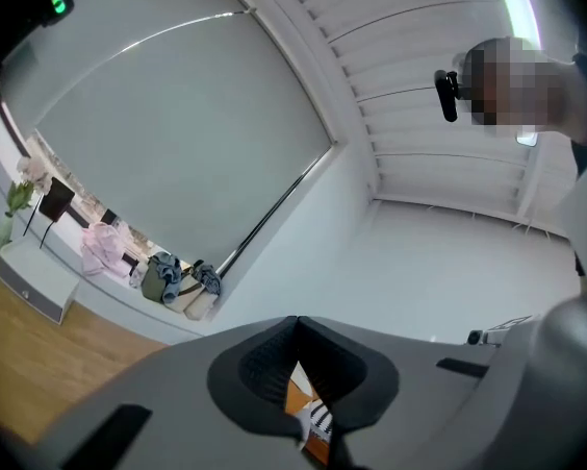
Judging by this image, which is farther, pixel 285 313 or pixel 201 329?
pixel 285 313

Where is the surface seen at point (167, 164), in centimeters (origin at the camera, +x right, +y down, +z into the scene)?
(-81.7, -46.8, 81.7)

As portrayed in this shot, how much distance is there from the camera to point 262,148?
123.3 cm

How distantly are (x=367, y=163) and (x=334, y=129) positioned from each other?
62.8cm

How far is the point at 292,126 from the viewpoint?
53.46 inches

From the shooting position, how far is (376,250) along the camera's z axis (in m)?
1.787

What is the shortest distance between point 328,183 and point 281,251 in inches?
31.89

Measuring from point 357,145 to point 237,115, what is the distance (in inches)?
53.92

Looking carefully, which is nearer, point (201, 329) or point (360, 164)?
point (201, 329)

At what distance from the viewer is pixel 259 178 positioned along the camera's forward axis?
1.282 meters

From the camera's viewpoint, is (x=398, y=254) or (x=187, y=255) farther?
(x=398, y=254)

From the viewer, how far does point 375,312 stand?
1379 mm

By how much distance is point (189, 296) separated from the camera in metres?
0.847

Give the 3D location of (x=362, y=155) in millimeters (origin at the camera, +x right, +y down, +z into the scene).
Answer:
(866, -1005, 1781)

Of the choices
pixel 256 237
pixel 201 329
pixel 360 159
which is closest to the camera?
pixel 201 329

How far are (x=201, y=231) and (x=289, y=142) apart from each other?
1.115 metres

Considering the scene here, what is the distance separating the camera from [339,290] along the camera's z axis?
1.718 m

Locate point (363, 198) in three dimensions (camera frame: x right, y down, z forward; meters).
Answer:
(0.969, -0.511, 2.048)

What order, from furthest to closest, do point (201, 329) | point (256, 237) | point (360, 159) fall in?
point (360, 159)
point (256, 237)
point (201, 329)

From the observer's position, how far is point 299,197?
136.8 centimetres

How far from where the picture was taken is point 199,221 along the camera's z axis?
104.3cm

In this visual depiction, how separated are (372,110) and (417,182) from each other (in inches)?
43.44

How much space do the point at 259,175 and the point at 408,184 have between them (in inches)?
78.60
